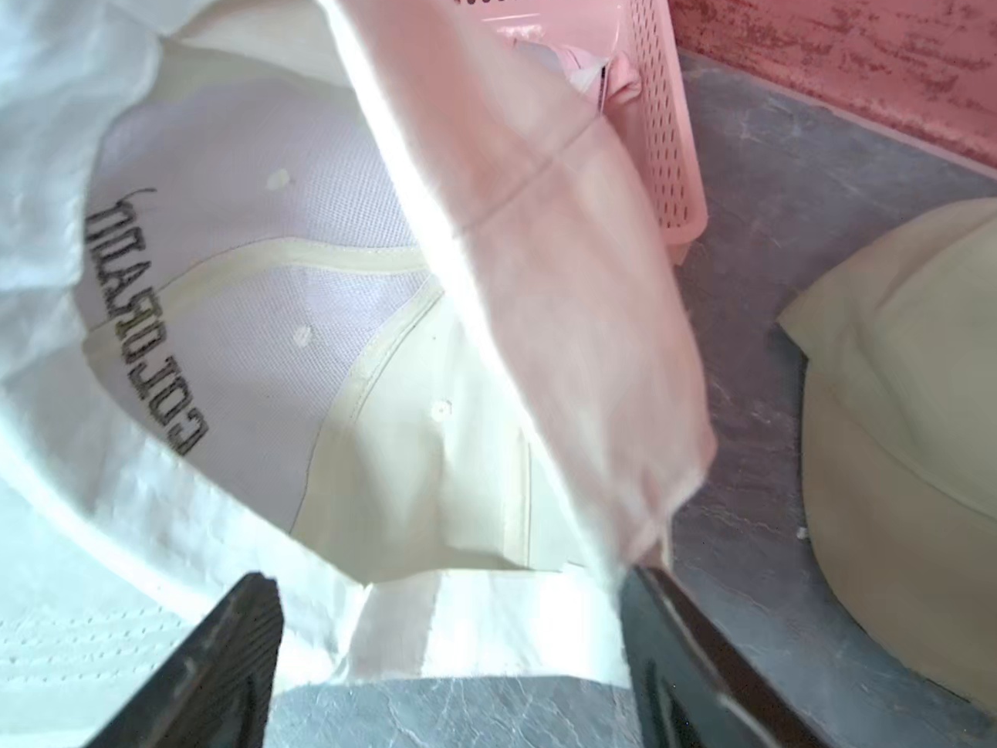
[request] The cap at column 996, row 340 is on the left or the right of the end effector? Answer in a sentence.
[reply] The cap at column 996, row 340 is positioned to the gripper's right.
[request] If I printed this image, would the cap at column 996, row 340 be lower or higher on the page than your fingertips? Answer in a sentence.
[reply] The cap at column 996, row 340 is higher in the image.
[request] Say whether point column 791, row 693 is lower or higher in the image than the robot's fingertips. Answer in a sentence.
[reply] Point column 791, row 693 is lower in the image.
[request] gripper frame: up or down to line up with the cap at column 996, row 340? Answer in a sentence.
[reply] In the gripper's frame, pointing straight at the cap at column 996, row 340 requires the gripper to move down.
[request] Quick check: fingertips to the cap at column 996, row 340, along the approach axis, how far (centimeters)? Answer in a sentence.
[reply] The remaining forward travel before the fingers are even with the cap at column 996, row 340 is 14.2 cm.
